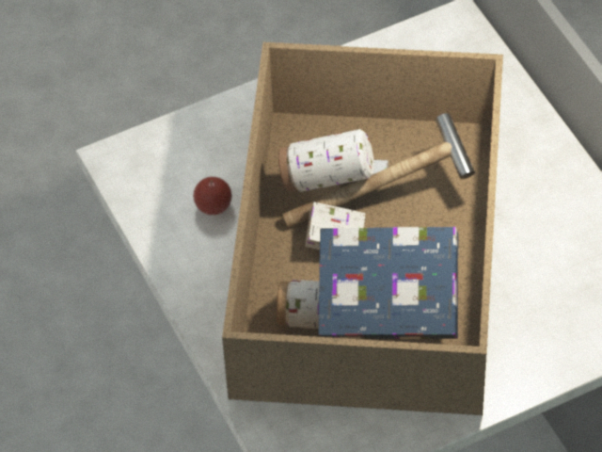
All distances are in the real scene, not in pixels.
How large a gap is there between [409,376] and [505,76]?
2.352 feet

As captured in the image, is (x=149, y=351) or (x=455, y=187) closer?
(x=455, y=187)

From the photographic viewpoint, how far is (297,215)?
3844 mm

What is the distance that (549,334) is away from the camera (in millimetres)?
3723

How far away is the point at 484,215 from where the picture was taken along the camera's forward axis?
3869 mm

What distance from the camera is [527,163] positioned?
155.00 inches

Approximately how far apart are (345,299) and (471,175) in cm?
35.0

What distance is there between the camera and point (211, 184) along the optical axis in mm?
3850

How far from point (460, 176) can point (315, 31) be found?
5.296 feet

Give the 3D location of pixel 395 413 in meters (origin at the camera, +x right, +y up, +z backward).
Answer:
(0.147, -0.292, -3.640)

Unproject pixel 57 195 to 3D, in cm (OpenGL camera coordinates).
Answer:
(-53.0, 6.7, -509.3)

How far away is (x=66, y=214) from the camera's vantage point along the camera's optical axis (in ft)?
16.603

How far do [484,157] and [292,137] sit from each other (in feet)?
1.083

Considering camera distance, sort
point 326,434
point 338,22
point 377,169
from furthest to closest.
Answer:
point 338,22 → point 377,169 → point 326,434

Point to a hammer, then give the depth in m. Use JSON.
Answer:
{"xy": [397, 171], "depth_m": 3.828}

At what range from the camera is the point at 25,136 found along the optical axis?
204.66 inches

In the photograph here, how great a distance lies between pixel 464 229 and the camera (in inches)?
151.67

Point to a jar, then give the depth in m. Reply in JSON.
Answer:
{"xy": [326, 161], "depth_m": 3.783}

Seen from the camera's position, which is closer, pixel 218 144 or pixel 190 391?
pixel 218 144
